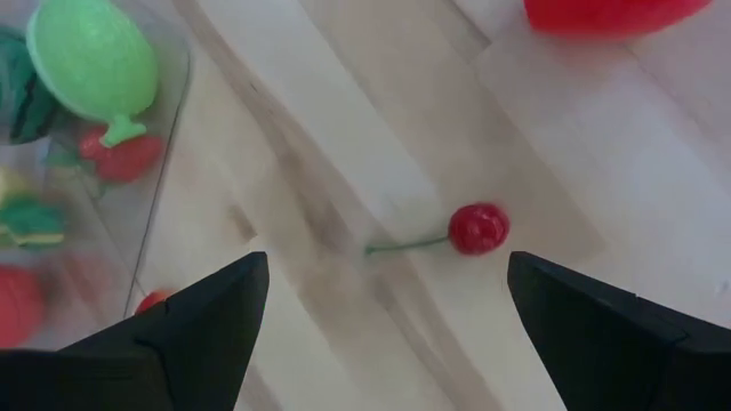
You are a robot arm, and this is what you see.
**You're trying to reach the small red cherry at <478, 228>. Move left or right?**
Right!

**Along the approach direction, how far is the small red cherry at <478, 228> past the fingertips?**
Roughly 0.040 m.

